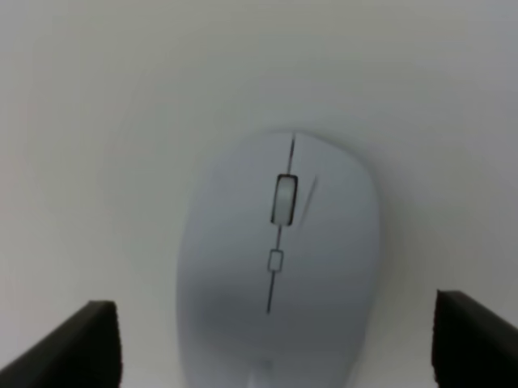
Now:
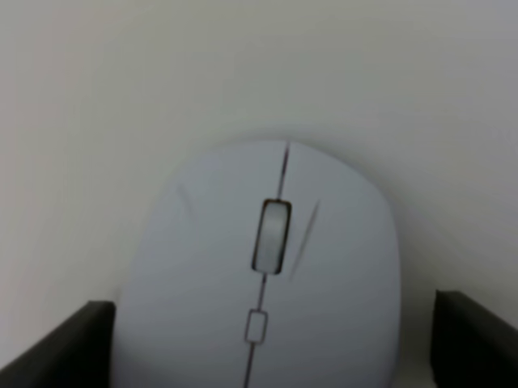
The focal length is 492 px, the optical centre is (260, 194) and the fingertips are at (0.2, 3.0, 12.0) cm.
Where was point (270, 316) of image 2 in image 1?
[285, 253]
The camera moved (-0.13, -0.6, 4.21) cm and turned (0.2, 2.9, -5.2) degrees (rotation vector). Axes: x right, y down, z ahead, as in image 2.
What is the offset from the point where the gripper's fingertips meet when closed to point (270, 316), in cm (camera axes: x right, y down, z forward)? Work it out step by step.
Same point in image 1: (285, 253)
Lens distortion: small
Without the rotation = (285, 253) rotated by (-0.2, -2.9, 5.2) degrees = (255, 256)
Shift in y = 256 - 316 = -60 px
Pixels from centre = 256 - 194 = 62 px
Depth = (focal length * move down - pixels from centre * move ahead) / shift = (492 * (-0.6) - 62 * 4.21) / (-60) = (-295.2 - 261.02) / (-60) = -556.22 / (-60) = 9.3 cm
Right of the camera = (x - centre x) * depth / focal length = (270 - 260) * 9.3 / 492 = 0.2 cm
Down from the camera = (y - centre y) * depth / focal length = (316 - 194) * 9.3 / 492 = 2.3 cm
From the fingertips = (right, down, depth) - fingertips = (0.2, 2.3, 9.3) - (0.2, 3.0, 12.0) = (0.0, -0.7, -2.7) cm
Between the fingers? maybe
